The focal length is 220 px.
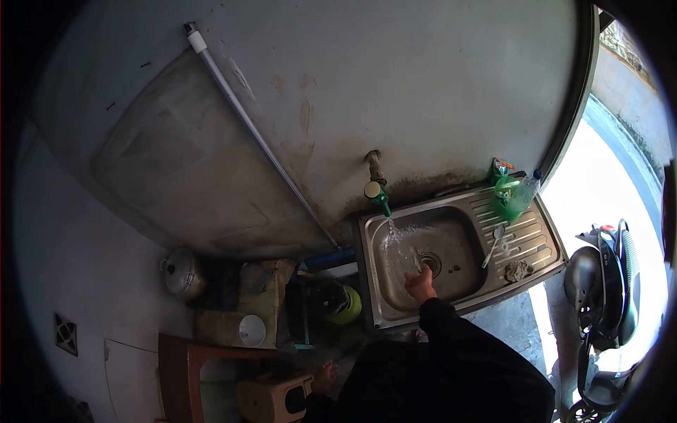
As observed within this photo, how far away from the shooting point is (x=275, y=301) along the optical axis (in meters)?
0.980

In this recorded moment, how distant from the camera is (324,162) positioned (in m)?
0.617

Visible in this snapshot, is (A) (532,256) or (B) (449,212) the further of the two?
(B) (449,212)

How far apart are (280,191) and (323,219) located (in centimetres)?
21.4

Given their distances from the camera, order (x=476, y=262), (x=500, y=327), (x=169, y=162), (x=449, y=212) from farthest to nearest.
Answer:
(x=500, y=327), (x=449, y=212), (x=476, y=262), (x=169, y=162)

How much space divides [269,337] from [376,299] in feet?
2.057

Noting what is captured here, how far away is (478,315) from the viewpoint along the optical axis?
1.083 metres

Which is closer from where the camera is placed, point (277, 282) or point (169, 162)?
point (169, 162)

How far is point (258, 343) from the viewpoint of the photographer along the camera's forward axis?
2.685 ft

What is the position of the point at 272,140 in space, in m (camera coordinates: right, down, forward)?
(-0.184, -0.183, 0.501)

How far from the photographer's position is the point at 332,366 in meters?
0.592

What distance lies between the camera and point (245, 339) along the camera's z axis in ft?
2.685

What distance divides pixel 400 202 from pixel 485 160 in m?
0.368

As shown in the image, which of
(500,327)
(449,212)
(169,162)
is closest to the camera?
(169,162)

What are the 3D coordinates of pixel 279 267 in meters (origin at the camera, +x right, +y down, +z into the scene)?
(-0.347, 0.280, 1.070)

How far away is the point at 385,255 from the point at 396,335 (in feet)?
2.471

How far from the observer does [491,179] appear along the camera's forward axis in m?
0.704

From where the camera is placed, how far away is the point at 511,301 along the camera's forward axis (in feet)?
3.375

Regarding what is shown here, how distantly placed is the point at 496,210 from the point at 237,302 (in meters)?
1.258

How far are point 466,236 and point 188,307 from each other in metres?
1.399

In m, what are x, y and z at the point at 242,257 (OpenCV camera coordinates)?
(-0.531, 0.227, 1.014)

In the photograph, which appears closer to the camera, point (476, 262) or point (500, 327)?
point (476, 262)

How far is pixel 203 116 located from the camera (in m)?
0.392
